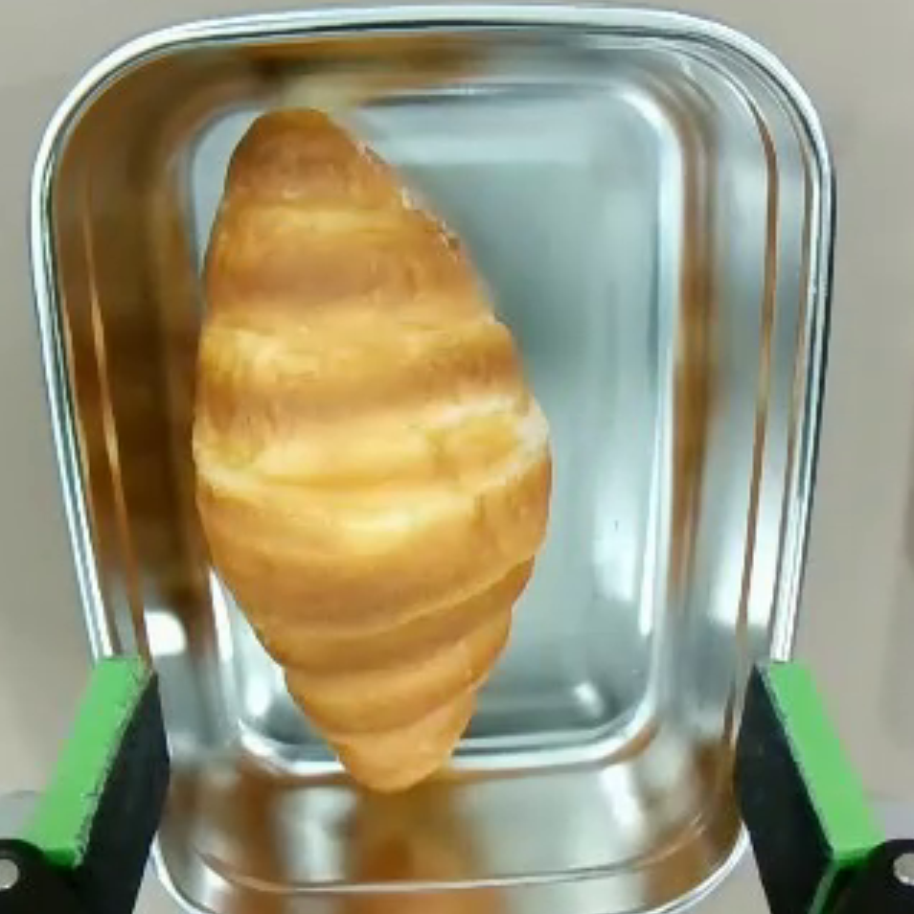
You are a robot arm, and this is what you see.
Query: If the shiny rectangular steel container seen at (636, 257) were pushed directly toward the centre of the photo, which way would it move in the image, left or right?
Result: Left.
Query: If you pull the shiny rectangular steel container seen at (636, 257) toward the centre of the photo, on which side of it are you, left or right?
Result: Left.
